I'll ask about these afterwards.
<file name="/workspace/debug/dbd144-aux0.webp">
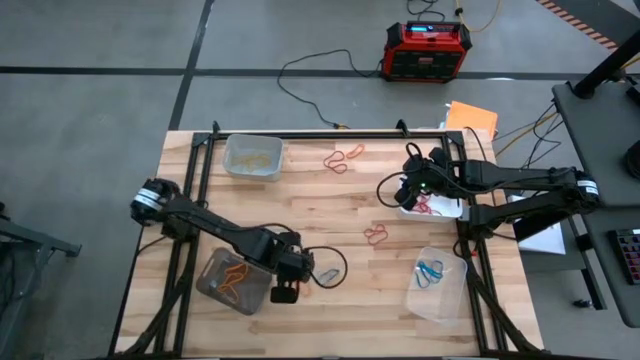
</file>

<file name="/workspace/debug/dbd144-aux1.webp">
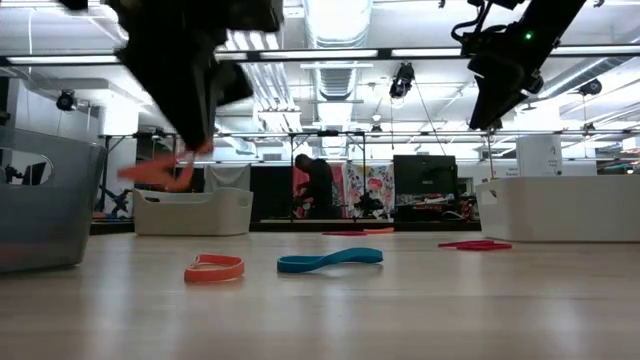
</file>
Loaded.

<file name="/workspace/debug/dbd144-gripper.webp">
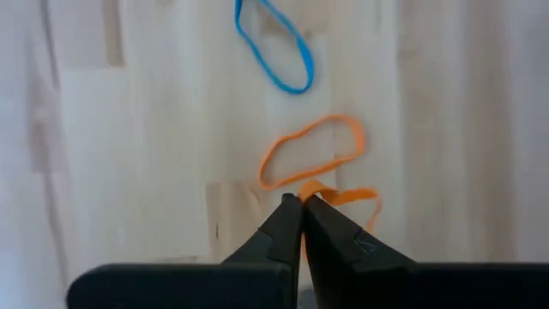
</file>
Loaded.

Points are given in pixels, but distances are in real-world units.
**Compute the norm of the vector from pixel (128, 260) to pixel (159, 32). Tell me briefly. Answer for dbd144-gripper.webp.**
About 152 millimeters apart.

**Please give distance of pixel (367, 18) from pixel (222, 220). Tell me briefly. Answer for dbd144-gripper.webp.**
Best guess: 164 millimeters.

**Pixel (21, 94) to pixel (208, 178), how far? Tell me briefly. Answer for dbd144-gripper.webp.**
About 130 millimeters, straight-line.

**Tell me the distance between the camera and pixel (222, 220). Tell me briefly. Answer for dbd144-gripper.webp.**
Maybe 186 millimeters.

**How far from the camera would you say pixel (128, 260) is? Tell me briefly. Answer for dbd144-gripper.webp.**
Its depth is about 185 millimeters.

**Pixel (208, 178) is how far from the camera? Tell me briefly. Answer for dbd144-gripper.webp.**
I'd estimate 184 millimeters.

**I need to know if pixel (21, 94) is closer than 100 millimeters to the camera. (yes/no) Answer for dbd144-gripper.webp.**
No.

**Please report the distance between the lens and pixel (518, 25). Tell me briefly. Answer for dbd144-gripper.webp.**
Roughly 184 millimeters.

